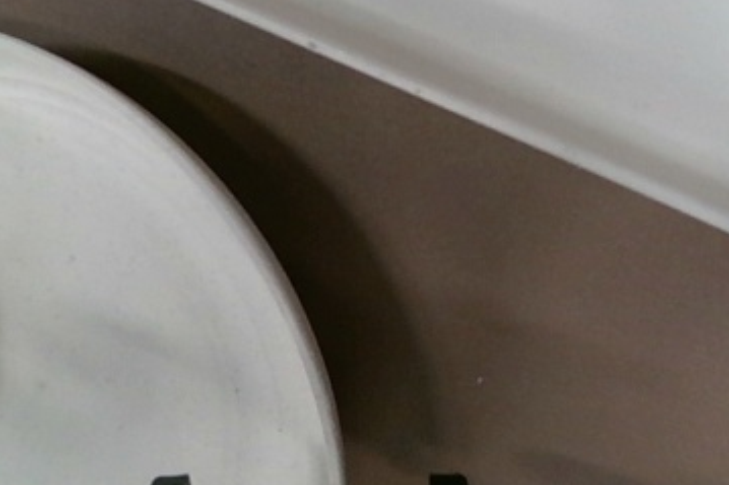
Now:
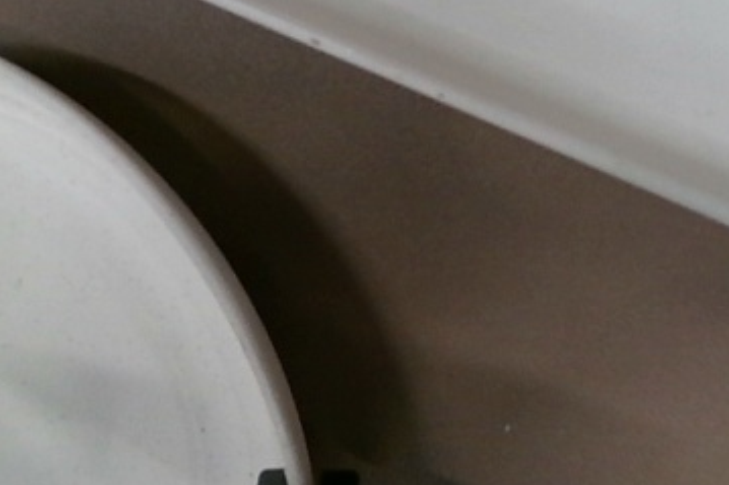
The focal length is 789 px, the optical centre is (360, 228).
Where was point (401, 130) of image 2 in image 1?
[386, 121]
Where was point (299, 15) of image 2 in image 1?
[299, 21]
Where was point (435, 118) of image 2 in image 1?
[416, 111]
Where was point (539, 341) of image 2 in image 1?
[505, 303]
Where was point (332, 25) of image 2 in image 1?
[327, 30]
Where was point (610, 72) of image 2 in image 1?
[562, 71]
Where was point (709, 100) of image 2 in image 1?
[644, 95]
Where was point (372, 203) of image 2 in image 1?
[362, 184]
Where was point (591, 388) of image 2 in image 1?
[550, 343]
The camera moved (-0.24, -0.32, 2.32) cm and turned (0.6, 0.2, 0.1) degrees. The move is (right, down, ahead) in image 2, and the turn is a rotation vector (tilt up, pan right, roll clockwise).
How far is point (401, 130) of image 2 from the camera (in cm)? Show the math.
In image 1: (386, 121)
Lens distortion: small
Without the rotation = (386, 121) rotated by (-0.6, -0.2, -0.1) degrees = (383, 129)
Shift in x = 383 − 401 = -18 px
Pixels from centre = 383 − 360 = 23 px
Depth = (focal length × move right − pixels from centre × move ahead) / shift = (789 × (-0.24) − 23 × 2.32) / (-18) = (-189.36 − 53.36) / (-18) = -242.72 / (-18) = 13.5 cm
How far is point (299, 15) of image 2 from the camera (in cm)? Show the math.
In image 1: (299, 21)
Lens distortion: small
Without the rotation = (299, 21) rotated by (-0.6, -0.2, -0.1) degrees = (296, 30)
Shift in y = 30 − 15 = 15 px
Pixels from centre = 30 − 228 = -198 px
Depth = (focal length × move down − pixels from centre × move ahead) / shift = (789 × (-0.32) − (-198) × 2.32) / 15 = (-252.48 − (-459.36)) / 15 = 206.88 / 15 = 13.8 cm
